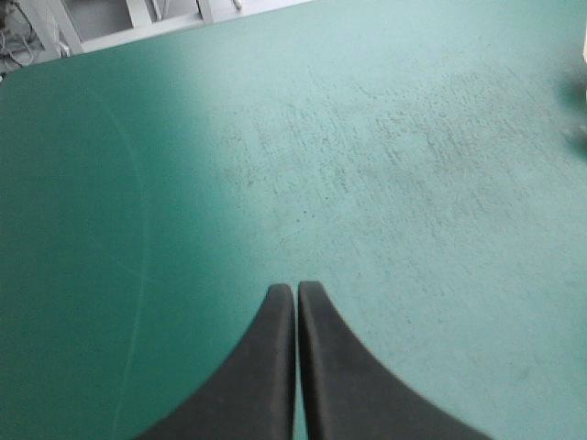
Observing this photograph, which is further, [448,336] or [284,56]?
[284,56]

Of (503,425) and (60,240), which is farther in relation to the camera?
(60,240)

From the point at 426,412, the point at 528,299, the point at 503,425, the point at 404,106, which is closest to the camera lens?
the point at 426,412

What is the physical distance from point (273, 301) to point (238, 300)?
336mm

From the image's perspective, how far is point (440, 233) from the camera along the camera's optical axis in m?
0.455

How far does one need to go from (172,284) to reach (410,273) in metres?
0.230

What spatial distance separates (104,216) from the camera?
0.513 meters

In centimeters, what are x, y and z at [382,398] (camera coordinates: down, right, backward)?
(3.0, 1.4, -6.7)

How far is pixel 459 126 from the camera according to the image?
549 mm

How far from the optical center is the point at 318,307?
10.1cm

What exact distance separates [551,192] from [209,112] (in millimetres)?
419

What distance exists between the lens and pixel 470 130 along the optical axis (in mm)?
543

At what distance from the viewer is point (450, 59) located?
63.5 centimetres

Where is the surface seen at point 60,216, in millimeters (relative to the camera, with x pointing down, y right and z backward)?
(22, -261, -519)

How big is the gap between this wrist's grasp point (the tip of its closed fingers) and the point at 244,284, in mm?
327

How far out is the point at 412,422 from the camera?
2.38 inches

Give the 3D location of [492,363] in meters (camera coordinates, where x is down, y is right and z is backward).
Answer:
(0.135, 0.164, -0.371)

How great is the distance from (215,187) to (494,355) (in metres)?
0.326

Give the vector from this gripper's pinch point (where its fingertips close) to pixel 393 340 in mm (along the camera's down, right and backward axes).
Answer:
(92, 87, -271)

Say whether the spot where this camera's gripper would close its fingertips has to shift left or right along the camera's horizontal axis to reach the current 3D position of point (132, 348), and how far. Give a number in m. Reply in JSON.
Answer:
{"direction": "left", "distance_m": 0.143}

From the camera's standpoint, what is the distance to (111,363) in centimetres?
40.3

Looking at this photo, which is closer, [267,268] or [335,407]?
[335,407]

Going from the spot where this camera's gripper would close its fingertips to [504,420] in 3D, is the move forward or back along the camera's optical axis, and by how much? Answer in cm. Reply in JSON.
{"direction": "forward", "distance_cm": 22.4}

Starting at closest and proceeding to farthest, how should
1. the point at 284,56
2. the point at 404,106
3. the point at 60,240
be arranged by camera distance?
the point at 60,240 < the point at 404,106 < the point at 284,56

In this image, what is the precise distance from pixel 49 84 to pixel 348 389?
75.0 cm

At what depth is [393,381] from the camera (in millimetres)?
73

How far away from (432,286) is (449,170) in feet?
0.493
